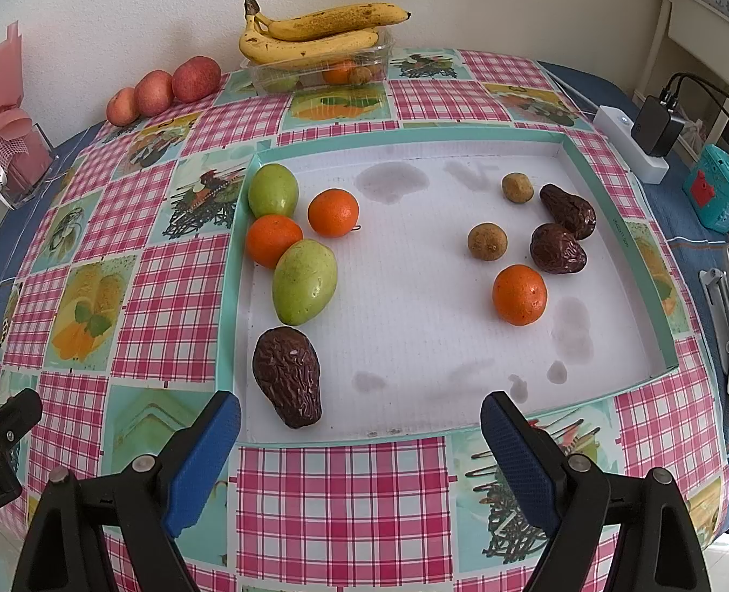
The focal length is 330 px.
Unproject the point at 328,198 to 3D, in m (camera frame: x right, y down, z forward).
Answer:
(-0.025, -0.067, 0.220)

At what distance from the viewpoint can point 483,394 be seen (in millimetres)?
180

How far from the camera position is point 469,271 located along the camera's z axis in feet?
0.714

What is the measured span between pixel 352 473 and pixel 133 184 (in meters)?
0.384

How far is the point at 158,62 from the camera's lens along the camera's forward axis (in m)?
0.390

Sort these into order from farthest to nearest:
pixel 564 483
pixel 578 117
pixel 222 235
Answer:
pixel 578 117, pixel 222 235, pixel 564 483

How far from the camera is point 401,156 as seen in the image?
0.897 feet

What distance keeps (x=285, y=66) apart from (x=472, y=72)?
25.7 cm

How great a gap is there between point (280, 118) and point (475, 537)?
40.6 cm

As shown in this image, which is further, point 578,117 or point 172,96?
point 172,96

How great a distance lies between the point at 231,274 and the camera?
206 mm

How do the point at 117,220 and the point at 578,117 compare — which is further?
the point at 578,117

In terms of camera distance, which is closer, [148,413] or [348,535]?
[348,535]

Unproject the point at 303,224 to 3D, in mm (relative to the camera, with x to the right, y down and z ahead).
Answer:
(-46, -55, 247)

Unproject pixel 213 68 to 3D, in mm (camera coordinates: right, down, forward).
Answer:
(-223, -343, 373)

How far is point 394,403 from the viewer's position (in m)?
0.182

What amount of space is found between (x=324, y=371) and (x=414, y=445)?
2.70 inches

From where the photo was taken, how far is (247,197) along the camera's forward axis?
240 millimetres

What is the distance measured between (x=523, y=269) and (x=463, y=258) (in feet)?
0.157

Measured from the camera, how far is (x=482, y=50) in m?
0.413

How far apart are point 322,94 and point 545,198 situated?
283 mm

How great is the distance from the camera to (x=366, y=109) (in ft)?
1.035

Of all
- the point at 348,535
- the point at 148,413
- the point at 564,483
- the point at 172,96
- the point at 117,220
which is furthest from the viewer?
the point at 172,96
